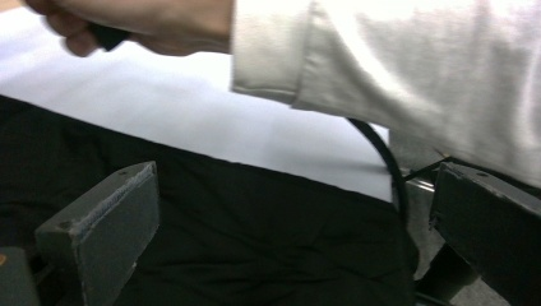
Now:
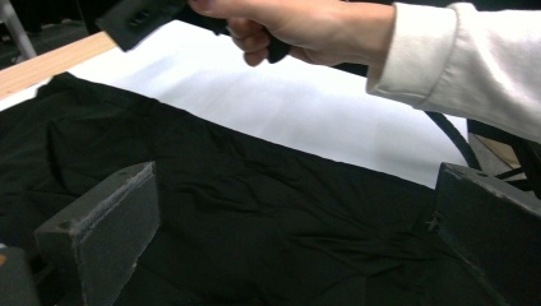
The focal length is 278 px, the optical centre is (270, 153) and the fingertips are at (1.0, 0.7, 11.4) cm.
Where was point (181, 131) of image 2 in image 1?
[21, 131]
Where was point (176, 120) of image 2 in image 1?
[17, 115]
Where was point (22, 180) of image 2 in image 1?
out of view
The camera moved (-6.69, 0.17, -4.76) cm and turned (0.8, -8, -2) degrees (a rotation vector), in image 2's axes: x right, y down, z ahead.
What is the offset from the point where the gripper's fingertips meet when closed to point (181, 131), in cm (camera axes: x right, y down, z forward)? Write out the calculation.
In image 1: (21, 131)
Lens distortion: small
Without the rotation = (21, 131) rotated by (-0.8, 8, 2) degrees = (84, 130)
Shift in x = 84 − 181 = -97 px
Pixels from centre = 84 − 270 = -186 px
Depth = (focal length × move right − pixels from centre × move ahead) ÷ shift = (278 × (-6.69) − (-186) × (-4.76)) ÷ (-97) = (-1859.82 − 885.36) ÷ (-97) = -2745.18 ÷ (-97) = 28.3 cm
Right of the camera = (x − centre x) × depth ÷ focal length = (181 − 270) × 28.3 ÷ 278 = -9.1 cm
Down from the camera = (y − centre y) × depth ÷ focal length = (131 − 153) × 28.3 ÷ 278 = -2.2 cm
Offset = (right, down, depth) − fingertips = (-9.1, -2.2, 28.3) − (1.0, 0.7, 11.4) = (-10.1, -2.9, 16.9) cm
Would closing now pinch that exact spot? no
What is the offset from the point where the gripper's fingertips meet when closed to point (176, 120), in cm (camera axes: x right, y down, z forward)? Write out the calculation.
In image 1: (17, 115)
Lens distortion: small
Without the rotation = (17, 115) rotated by (-0.8, 8, 2) degrees = (82, 115)
Shift in x = 82 − 176 = -94 px
Pixels from centre = 82 − 270 = -188 px
Depth = (focal length × move right − pixels from centre × move ahead) ÷ shift = (278 × (-6.69) − (-188) × (-4.76)) ÷ (-94) = (-1859.82 − 894.88) ÷ (-94) = -2754.7 ÷ (-94) = 29.3 cm
Right of the camera = (x − centre x) × depth ÷ focal length = (176 − 270) × 29.3 ÷ 278 = -9.9 cm
Down from the camera = (y − centre y) × depth ÷ focal length = (120 − 153) × 29.3 ÷ 278 = -3.5 cm
Offset = (right, down, depth) − fingertips = (-9.9, -3.5, 29.3) − (1.0, 0.7, 11.4) = (-10.9, -4.2, 17.9) cm
Would closing now pinch that exact spot? no
